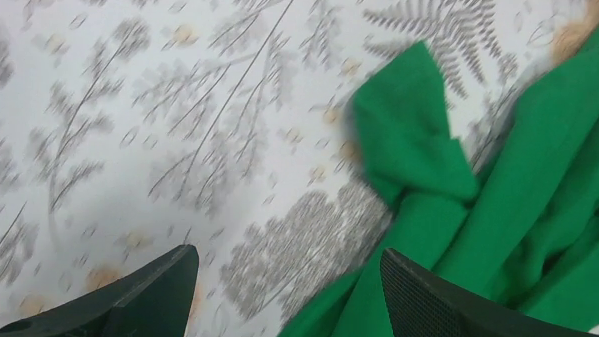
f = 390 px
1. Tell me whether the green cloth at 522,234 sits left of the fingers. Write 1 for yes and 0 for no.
0
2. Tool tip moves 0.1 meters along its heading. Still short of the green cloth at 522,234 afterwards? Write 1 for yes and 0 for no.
0
